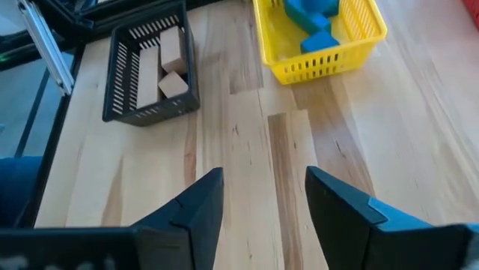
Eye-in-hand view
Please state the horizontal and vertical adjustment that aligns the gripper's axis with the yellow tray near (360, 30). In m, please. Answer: 0.114m to the right / 0.070m up.
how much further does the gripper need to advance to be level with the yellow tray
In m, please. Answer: 0.188m.
